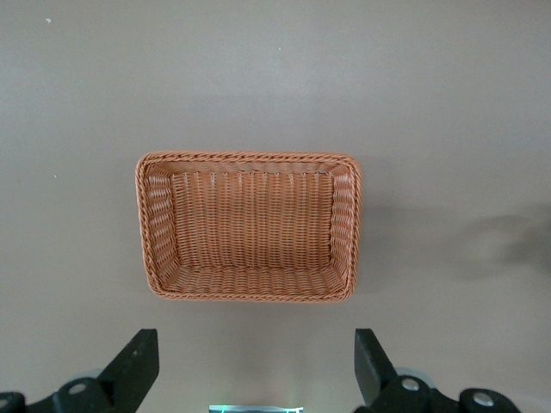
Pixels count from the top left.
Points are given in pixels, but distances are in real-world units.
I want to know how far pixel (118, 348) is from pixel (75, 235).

About 23.6 cm.

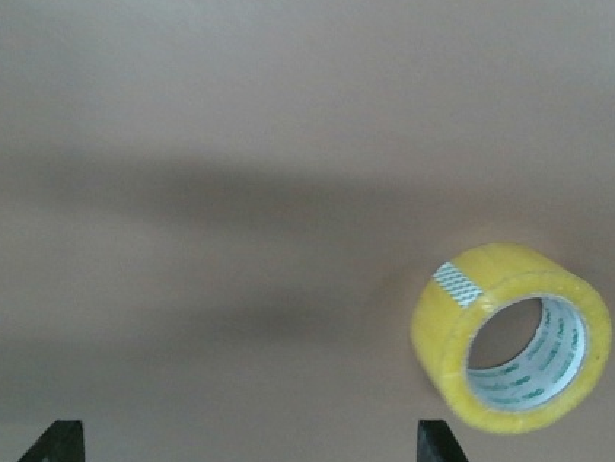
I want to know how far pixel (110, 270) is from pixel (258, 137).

About 11.4 cm.

